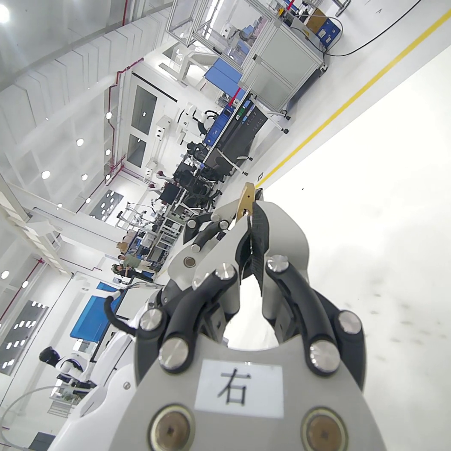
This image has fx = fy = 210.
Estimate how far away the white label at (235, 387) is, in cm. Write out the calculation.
Real size ≈ 2.6 cm
Edge pixels: (198, 384), (283, 392)
Size in the image = √((283 - 198)² + (392 - 384)²) = 85 px
Depth = focal length · real size / size in the image = 210 · 2.6 / 85 = 6.4 cm
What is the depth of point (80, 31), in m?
3.369
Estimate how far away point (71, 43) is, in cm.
331.1
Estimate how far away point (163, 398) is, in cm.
5.8
